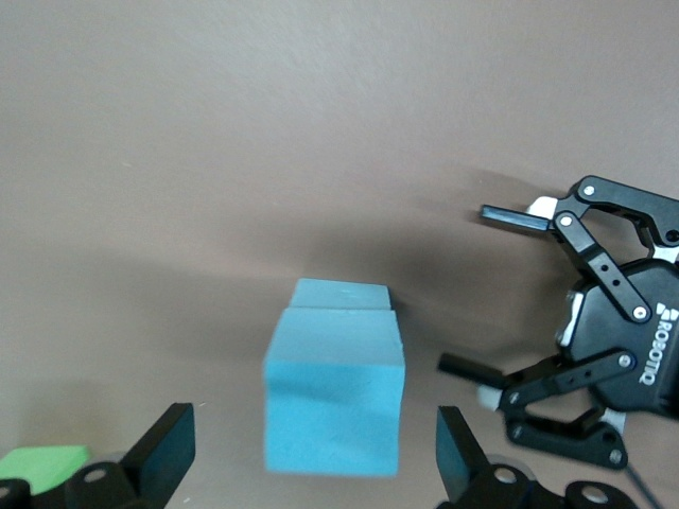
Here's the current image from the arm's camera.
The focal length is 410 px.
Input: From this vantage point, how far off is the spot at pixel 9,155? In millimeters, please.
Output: That's 277mm.
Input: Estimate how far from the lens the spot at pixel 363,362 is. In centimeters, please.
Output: Estimated at 18.6cm.
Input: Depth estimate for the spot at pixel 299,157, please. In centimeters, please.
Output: It's about 27.1cm away.
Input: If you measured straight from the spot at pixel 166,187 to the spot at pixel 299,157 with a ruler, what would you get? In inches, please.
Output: My estimate is 3.7in.
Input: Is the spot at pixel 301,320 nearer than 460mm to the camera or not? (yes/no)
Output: Yes.
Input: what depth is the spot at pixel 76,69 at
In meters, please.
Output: The spot at pixel 76,69 sits about 0.260m away.
